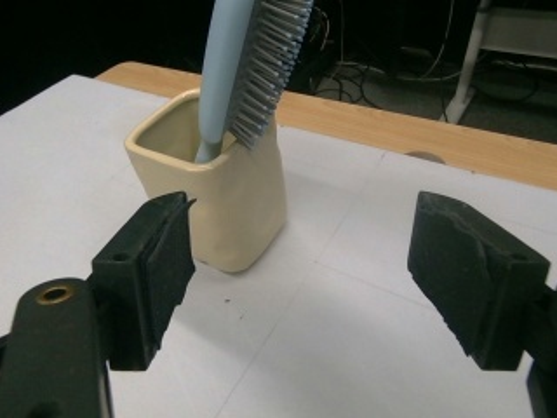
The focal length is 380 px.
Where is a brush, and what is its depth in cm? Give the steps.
Pixel: (256, 26)
Edges: (203, 71), (284, 87)
Size in the image = sqrt((284 - 203)^2 + (87 - 71)^2) = 83 px
True size: about 4.3 cm
Depth = focal length * true size / size in the image = 380 * 4.3 / 83 = 19.7 cm
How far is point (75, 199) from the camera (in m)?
0.378
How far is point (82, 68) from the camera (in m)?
1.320
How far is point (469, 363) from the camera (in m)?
0.222
